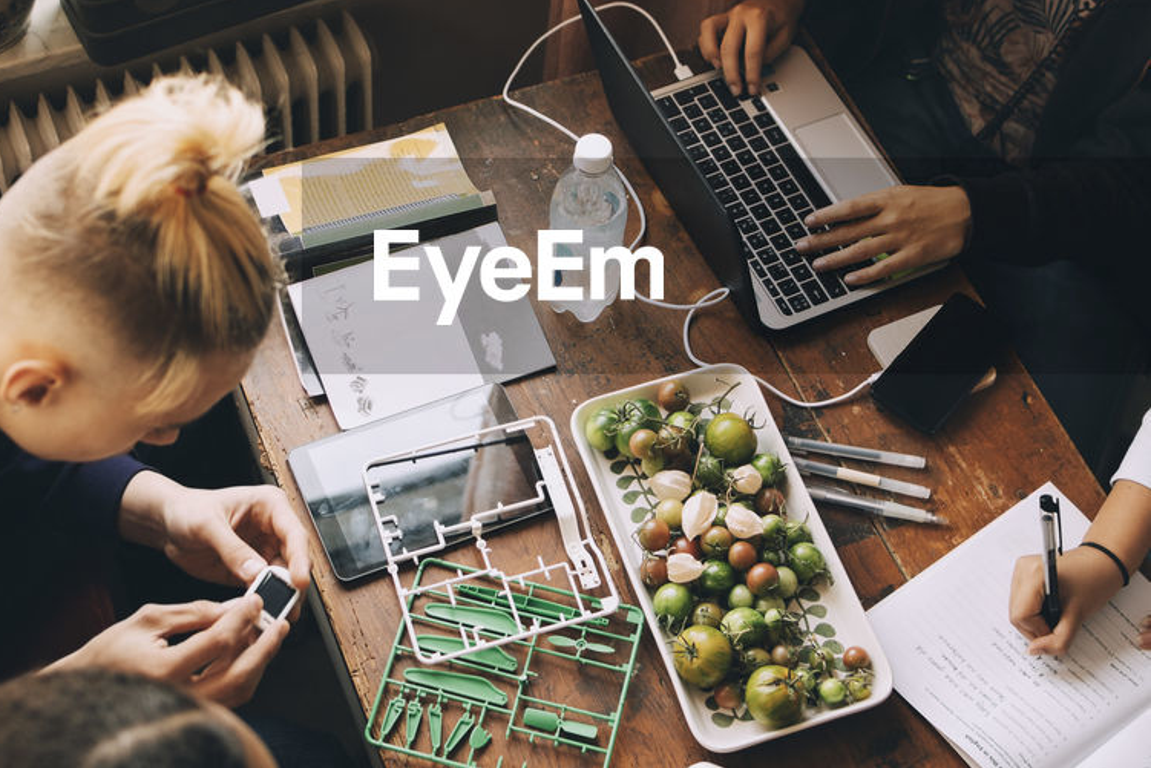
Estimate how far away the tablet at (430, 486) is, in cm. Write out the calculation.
Opposite edges: (313, 521), (527, 438)
True span ~ 21.7 cm
Apparent span = sqrt((527 - 313)**2 + (521 - 438)**2) = 230 px
Focal length ~ 1320 px
Distance from the camera = focal length * true span / apparent span = 1320 * 21.7 / 230 = 124.5 cm
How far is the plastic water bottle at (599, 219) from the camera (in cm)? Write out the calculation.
Opposite edges: (588, 133), (588, 322)
True span ~ 20.0 cm
Apparent span = 322 - 133 = 189 px
Distance from the camera = focal length * true span / apparent span = 1320 * 20.0 / 189 = 139.7 cm
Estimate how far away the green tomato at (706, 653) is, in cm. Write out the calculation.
Opposite edges: (703, 625), (703, 690)
True span ~ 5.4 cm
Apparent span = 690 - 625 = 65 px
Distance from the camera = focal length * true span / apparent span = 1320 * 5.4 / 65 = 109.7 cm
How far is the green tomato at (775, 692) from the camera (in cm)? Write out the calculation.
Opposite edges: (770, 663), (770, 730)
True span ~ 5.5 cm
Apparent span = 730 - 663 = 67 px
Distance from the camera = focal length * true span / apparent span = 1320 * 5.5 / 67 = 108.4 cm
